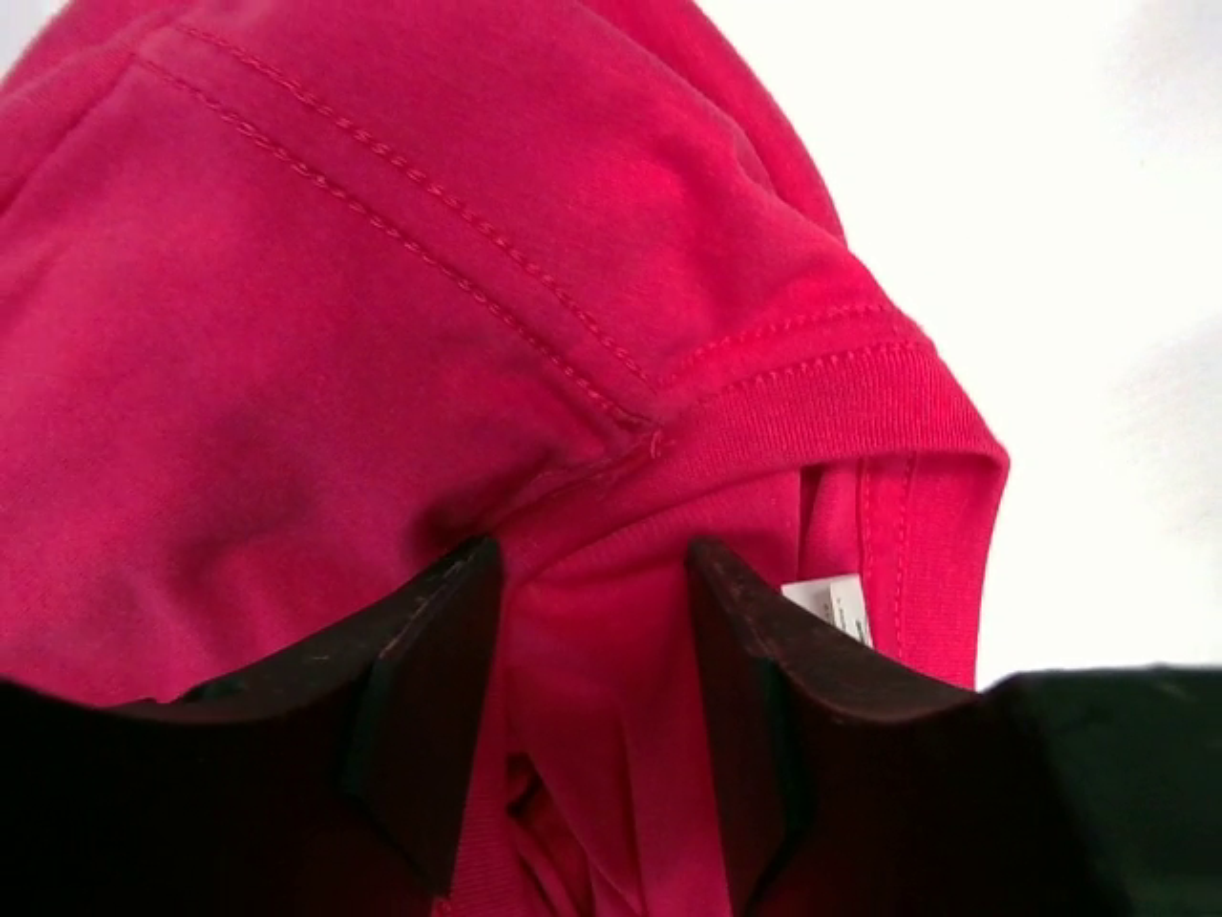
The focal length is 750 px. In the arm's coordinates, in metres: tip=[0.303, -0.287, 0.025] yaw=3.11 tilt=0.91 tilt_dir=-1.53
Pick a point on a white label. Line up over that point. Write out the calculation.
White label: at (833, 600)
Where the gripper would land: (587, 550)
Gap right in the picture ~ 0.046 m
Gap up in the picture ~ -0.009 m
Picture right, in the arm's axes = (cos(yaw), sin(yaw)) = (cos(3.11), sin(3.11)) = (-1.000, 0.032)
Picture up, in the arm's axes = (-sin(yaw), cos(yaw)) = (-0.032, -1.000)
Move = gap right * picture right + gap up * picture up = 0.046 * (-1.000, 0.032) + (-0.009) * (-0.032, -1.000) = (-0.046, 0.010) m
Target = tip + move = (0.303, -0.287) + (-0.046, 0.010) = (0.257, -0.277) m
Length of the move = sqrt((-0.046)**2 + 0.010**2) = 0.047 m
Lined up before the move (within 0.02 m)? 0.047 >= 0.02, so no
